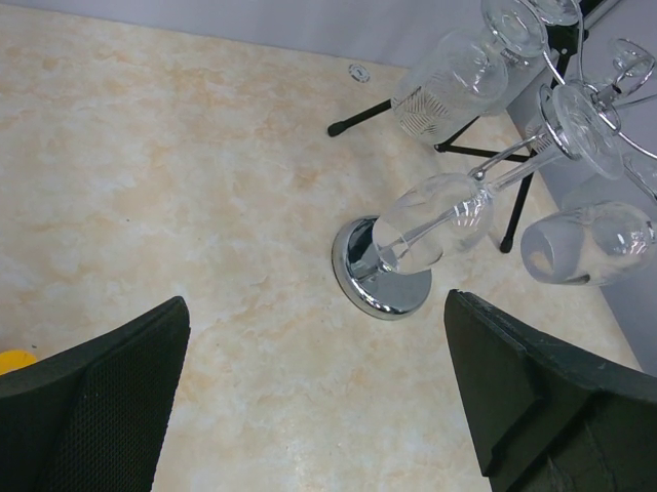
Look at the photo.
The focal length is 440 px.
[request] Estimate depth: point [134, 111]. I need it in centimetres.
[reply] 54.3 centimetres
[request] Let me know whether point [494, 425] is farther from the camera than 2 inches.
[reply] yes
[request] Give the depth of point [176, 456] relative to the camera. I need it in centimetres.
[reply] 40.2 centimetres
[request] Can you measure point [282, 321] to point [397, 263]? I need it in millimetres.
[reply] 165 millimetres
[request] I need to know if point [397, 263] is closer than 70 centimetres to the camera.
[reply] yes
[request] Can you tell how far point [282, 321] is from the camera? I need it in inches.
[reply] 20.0 inches
